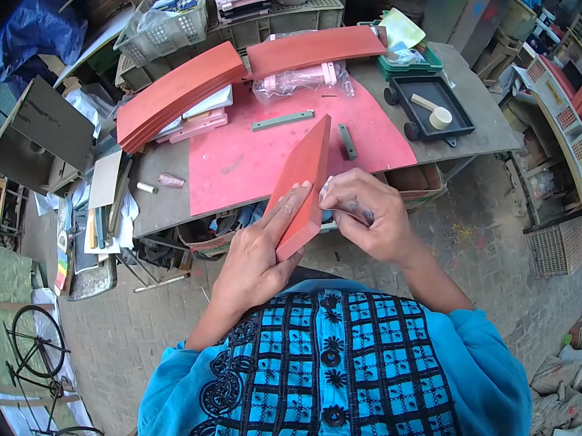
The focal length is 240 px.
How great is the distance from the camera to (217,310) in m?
0.251

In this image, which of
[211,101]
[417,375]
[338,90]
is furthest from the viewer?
[338,90]

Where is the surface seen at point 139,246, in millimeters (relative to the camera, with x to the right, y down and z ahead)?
(-960, 171, 1274)

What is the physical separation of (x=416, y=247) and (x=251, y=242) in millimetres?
176

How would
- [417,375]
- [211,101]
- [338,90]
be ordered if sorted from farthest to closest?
[338,90]
[211,101]
[417,375]

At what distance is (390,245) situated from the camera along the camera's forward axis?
22.6 cm

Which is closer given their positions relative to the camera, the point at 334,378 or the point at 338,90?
the point at 334,378

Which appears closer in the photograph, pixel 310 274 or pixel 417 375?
pixel 417 375

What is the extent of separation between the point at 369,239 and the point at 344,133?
0.452 meters

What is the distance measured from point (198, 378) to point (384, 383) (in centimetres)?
17.5

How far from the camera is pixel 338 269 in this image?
48.11 inches

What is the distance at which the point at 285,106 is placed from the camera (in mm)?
657

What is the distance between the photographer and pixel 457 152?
1.894 ft

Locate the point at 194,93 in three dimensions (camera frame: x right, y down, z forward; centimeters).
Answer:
(-26.5, -33.2, 53.7)

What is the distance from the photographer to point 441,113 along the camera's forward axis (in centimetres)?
52.0

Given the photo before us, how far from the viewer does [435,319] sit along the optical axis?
21.6cm

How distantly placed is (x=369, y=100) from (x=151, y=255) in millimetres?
1303

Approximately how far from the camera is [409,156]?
0.579 metres

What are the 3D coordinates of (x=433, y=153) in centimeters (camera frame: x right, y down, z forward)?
(40.6, -19.2, 58.0)

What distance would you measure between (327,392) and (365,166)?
21.14 inches

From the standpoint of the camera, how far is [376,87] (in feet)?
2.124

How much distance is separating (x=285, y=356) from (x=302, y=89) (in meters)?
0.685
